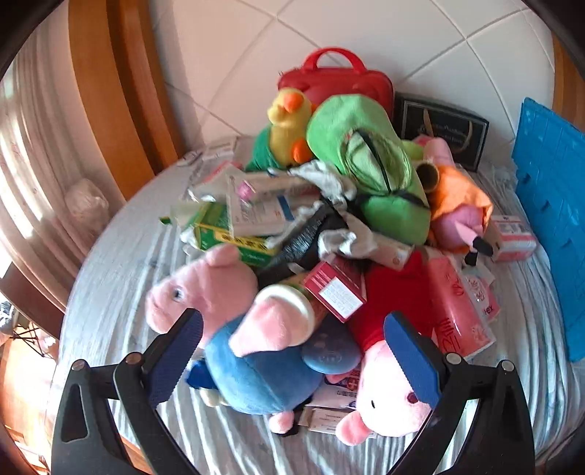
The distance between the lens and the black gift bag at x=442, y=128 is forty-six centimetres.
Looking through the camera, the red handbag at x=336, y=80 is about forty-four centimetres away.
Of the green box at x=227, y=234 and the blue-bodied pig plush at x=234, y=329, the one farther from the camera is the green box.
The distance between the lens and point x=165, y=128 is sixty-five centimetres.
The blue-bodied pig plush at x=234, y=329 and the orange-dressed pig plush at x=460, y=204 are thirty-one centimetres apart.
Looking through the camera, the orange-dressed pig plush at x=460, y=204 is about twenty-three centimetres away.
